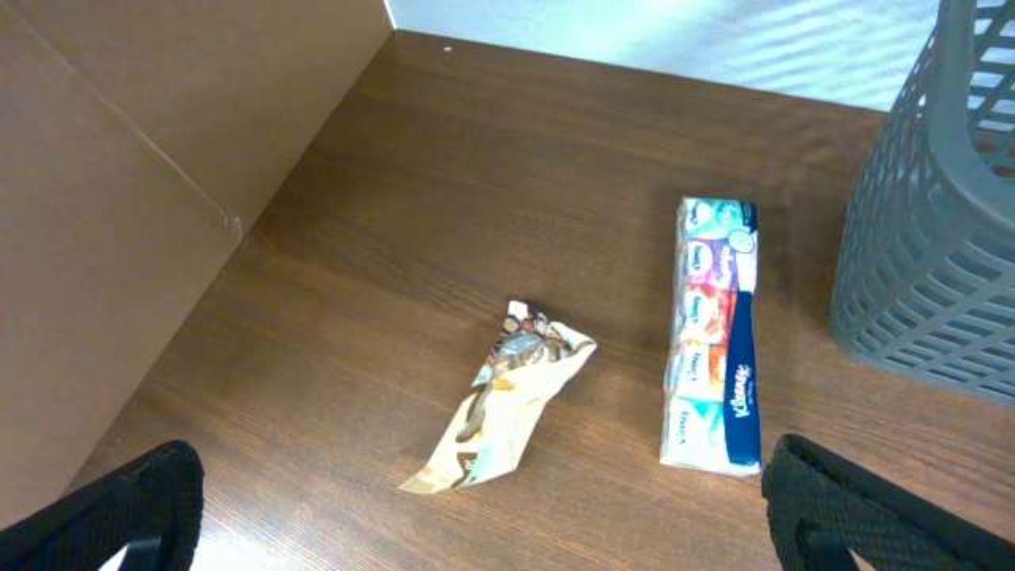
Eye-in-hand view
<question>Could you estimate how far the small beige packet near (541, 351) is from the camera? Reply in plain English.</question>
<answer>Along the camera's viewing axis, the small beige packet near (541, 351) is 48.1 centimetres out.</answer>
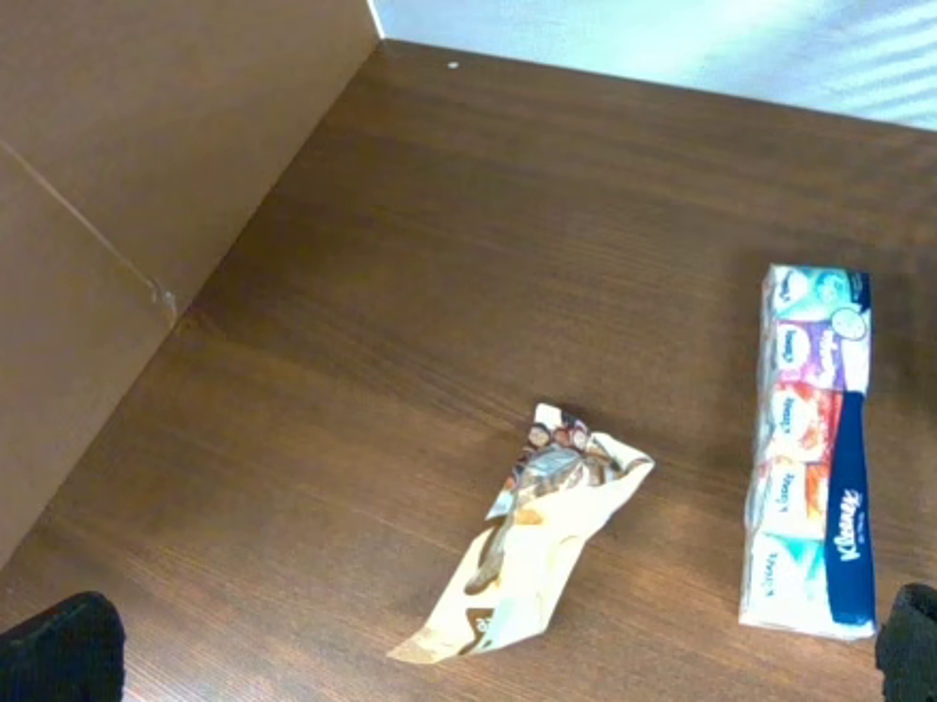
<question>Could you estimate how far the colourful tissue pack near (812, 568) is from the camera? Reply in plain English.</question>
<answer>Along the camera's viewing axis, the colourful tissue pack near (812, 568) is 42.9 centimetres out.</answer>
